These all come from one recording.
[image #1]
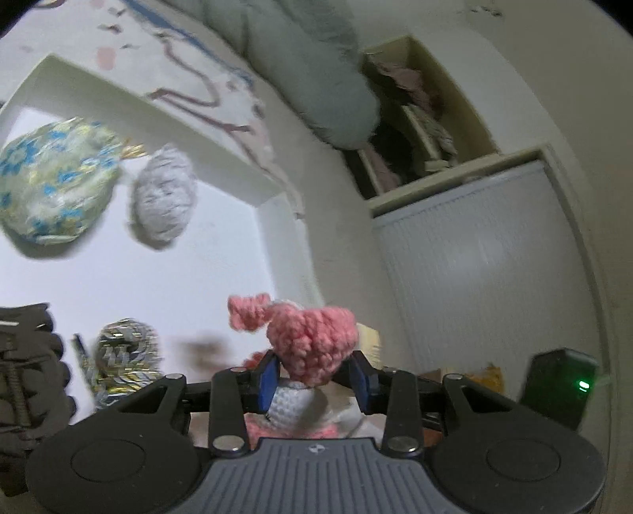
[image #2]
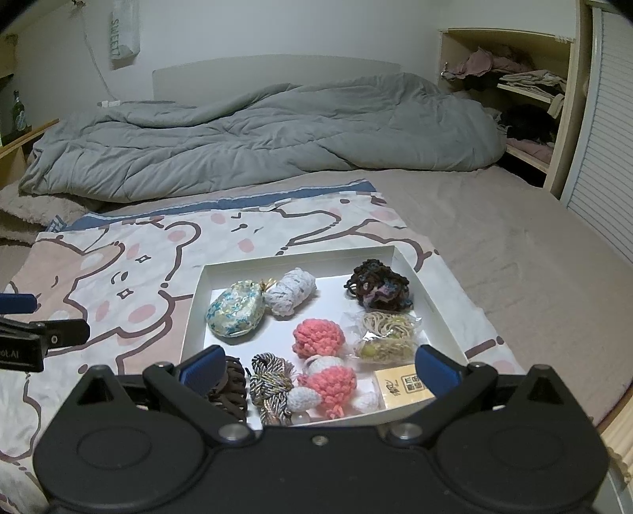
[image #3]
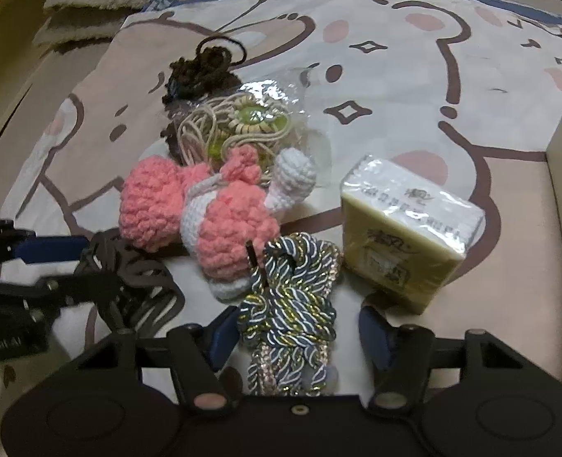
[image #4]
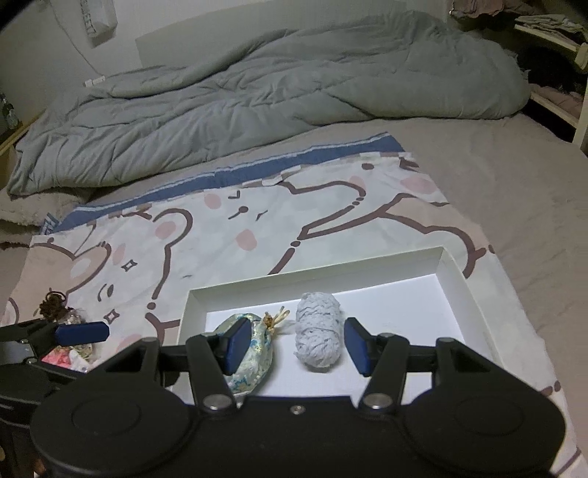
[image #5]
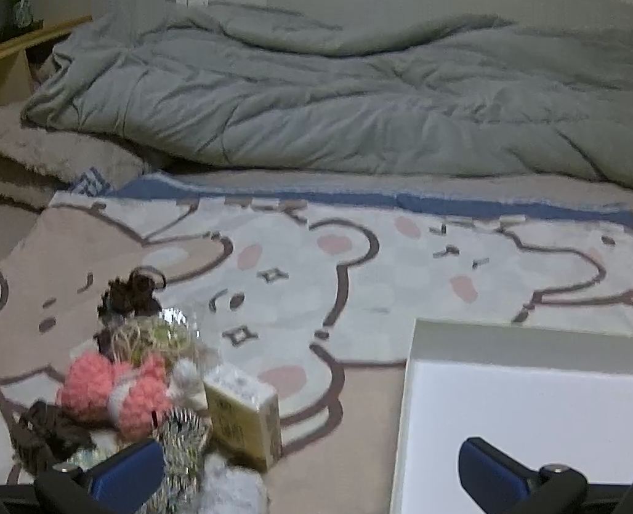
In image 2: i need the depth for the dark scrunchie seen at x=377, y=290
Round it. ~40 cm
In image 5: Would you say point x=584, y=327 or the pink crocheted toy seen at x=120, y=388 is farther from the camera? point x=584, y=327
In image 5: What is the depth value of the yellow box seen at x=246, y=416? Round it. ~30 cm
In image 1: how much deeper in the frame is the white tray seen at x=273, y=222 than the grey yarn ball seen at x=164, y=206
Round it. ~18 cm
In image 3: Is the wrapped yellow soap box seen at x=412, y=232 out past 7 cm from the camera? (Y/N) Y
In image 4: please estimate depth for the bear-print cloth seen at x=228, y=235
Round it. ~43 cm
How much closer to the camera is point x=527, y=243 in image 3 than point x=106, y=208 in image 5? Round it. 51 cm
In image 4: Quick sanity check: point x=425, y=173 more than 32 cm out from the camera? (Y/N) Y
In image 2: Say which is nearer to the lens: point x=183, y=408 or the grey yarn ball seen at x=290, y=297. point x=183, y=408
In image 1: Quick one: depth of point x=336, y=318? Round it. ~13 cm
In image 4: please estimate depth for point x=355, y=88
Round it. ~62 cm
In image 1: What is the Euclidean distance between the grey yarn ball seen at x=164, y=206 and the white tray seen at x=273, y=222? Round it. ~19 cm
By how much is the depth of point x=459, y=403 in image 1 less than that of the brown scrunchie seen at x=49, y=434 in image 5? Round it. 23 cm
